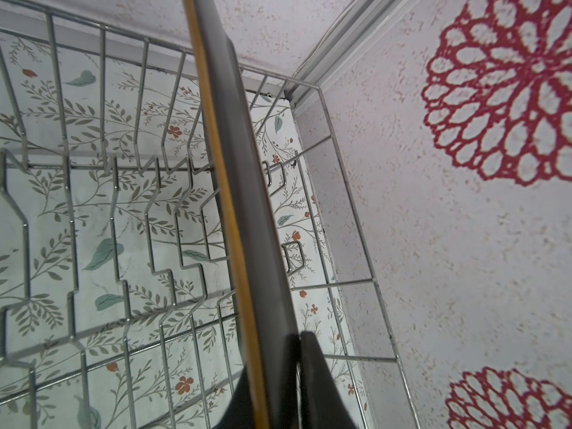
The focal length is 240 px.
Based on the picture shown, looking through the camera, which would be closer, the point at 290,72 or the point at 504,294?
the point at 504,294

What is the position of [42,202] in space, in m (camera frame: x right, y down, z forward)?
(-0.204, -0.010, 0.201)

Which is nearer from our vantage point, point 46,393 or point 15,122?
point 46,393

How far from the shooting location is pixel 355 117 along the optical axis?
1.265ft

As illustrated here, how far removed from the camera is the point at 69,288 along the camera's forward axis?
0.198m

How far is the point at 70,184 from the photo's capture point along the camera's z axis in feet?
0.702

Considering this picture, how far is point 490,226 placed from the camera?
26.8 cm

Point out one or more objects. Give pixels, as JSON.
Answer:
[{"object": "dark plate", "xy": [236, 167]}]

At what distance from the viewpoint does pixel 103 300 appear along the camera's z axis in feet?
0.683

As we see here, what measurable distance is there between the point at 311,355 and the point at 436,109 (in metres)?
0.327

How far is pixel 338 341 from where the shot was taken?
345mm

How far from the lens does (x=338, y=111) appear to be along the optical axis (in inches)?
16.15

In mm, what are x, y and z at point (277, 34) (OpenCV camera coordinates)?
(-13, -251, 352)

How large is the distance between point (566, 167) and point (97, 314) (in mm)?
435

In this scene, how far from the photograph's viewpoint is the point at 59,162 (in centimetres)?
21.3

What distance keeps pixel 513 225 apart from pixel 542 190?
0.132 feet

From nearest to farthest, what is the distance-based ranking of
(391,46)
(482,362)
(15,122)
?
(15,122)
(482,362)
(391,46)

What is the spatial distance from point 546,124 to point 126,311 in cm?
42.2
